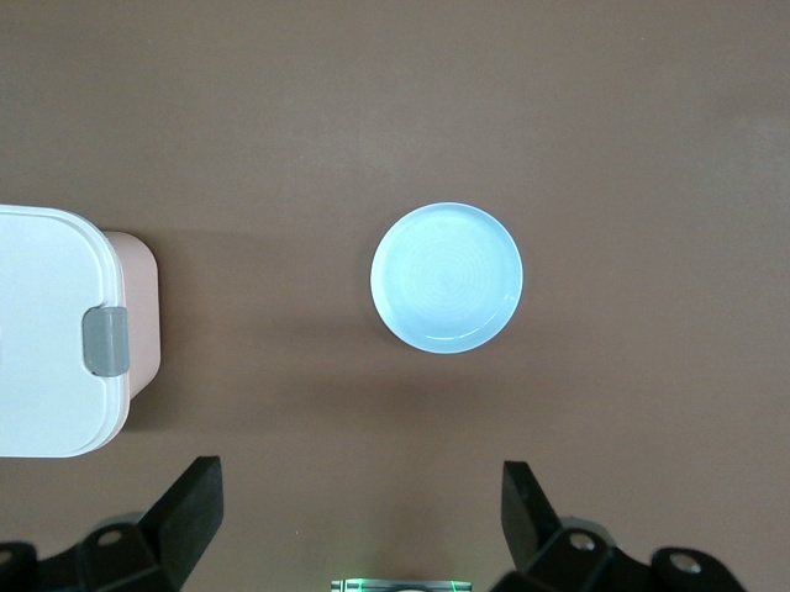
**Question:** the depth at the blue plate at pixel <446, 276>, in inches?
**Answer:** ~23.4 inches

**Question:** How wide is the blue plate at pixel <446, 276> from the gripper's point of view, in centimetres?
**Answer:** ~18.7 centimetres

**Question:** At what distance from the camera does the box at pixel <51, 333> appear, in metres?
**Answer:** ~0.434 metres

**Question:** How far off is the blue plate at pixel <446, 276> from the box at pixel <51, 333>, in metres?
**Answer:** ~0.415 metres

